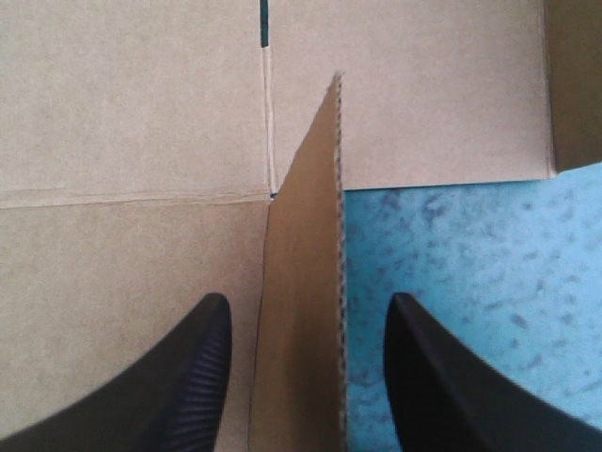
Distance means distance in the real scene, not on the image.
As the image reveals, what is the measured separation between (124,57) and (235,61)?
0.050 meters

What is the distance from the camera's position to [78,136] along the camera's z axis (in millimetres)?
201

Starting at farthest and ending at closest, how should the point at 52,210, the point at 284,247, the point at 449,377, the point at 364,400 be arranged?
the point at 52,210 > the point at 364,400 > the point at 284,247 > the point at 449,377

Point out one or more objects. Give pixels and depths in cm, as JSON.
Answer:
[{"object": "bare teal-green cover", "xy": [470, 255], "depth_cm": 16.9}]

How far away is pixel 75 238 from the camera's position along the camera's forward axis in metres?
0.192

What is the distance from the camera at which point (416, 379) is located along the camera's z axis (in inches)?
3.67

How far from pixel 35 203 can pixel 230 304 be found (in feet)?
0.326

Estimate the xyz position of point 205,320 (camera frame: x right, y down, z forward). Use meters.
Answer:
(-0.020, 0.025, 0.101)

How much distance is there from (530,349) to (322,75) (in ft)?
0.413

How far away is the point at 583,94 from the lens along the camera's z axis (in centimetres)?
14.4

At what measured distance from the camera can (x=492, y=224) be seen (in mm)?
169

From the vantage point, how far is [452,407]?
0.237 ft

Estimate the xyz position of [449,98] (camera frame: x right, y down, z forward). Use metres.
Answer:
(0.055, -0.039, 0.173)

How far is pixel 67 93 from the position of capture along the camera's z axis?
0.205 meters

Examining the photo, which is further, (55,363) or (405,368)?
(55,363)

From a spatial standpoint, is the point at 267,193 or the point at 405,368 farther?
the point at 267,193

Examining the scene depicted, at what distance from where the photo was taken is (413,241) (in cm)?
17.3

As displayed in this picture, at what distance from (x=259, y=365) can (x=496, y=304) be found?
0.283ft
